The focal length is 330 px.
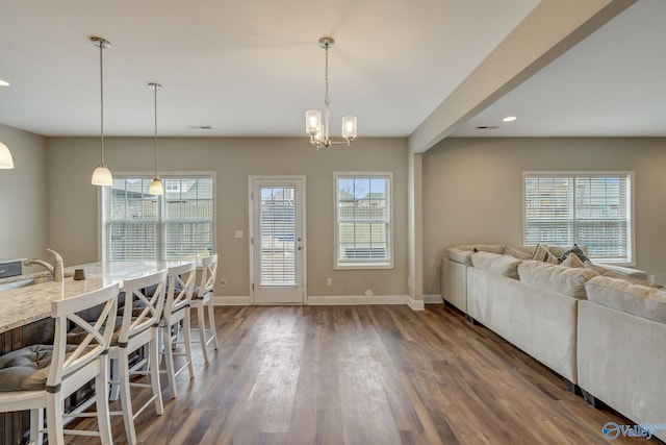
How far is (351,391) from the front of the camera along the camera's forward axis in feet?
8.58

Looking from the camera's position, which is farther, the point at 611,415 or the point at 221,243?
the point at 221,243

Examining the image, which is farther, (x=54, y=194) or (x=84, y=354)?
(x=54, y=194)

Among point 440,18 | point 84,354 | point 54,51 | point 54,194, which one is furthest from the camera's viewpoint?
point 54,194

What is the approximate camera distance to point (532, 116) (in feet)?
14.1

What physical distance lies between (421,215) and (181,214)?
3848 millimetres

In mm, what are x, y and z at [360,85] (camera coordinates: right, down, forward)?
(279, -1379, 3326)

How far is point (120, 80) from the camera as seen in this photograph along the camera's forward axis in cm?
317

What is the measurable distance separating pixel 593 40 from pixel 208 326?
4.86m

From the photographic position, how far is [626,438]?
2.04 metres

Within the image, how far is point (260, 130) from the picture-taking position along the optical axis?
493 cm

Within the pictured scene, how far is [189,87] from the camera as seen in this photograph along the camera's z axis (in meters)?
3.35

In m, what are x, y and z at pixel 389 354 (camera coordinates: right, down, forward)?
(0.57, 1.33, 3.32)

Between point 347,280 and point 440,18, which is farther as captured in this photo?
point 347,280

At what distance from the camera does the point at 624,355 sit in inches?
82.5

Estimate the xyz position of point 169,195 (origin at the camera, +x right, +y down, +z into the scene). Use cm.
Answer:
(-265, -44, 532)

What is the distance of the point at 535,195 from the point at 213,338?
5290 mm

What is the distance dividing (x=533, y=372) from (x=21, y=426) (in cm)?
373

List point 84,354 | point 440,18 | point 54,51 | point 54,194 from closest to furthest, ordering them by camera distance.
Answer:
point 84,354, point 440,18, point 54,51, point 54,194

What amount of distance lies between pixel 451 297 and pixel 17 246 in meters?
6.35

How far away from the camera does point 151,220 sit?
5301 mm

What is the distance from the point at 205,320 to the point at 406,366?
2868mm

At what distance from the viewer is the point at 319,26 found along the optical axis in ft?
7.59
